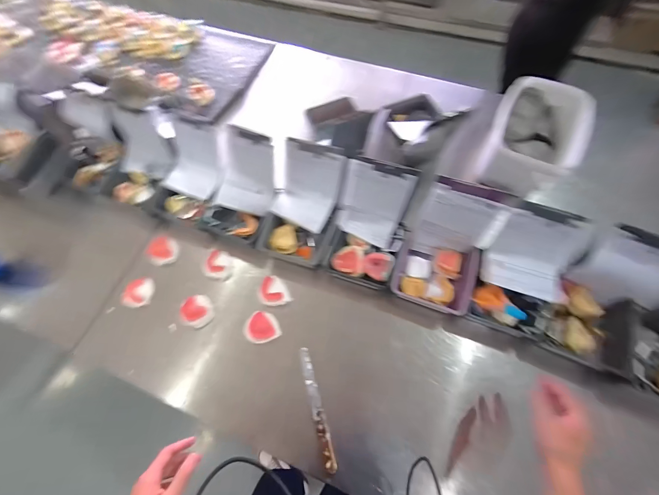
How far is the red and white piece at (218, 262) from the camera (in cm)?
75.7
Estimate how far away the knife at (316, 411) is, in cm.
62.6
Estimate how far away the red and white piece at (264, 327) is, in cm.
69.4
